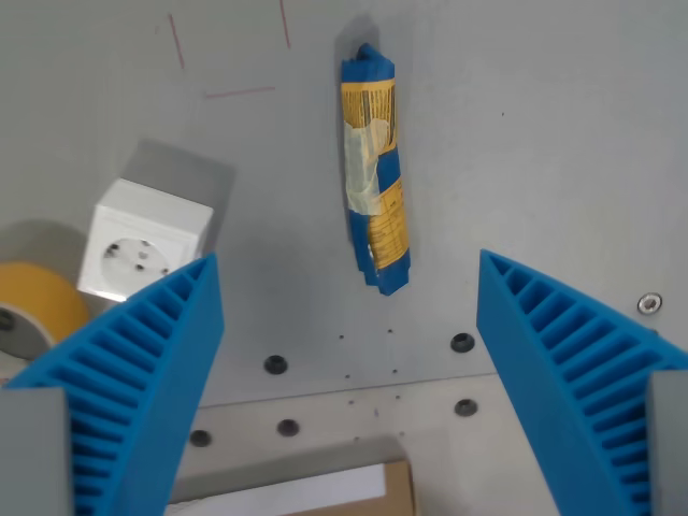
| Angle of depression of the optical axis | 64° |
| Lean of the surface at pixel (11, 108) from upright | 90° |
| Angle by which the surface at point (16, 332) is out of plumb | 88° |
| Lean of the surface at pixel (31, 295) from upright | 4° |
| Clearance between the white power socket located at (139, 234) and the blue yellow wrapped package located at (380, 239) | 8.8 cm |
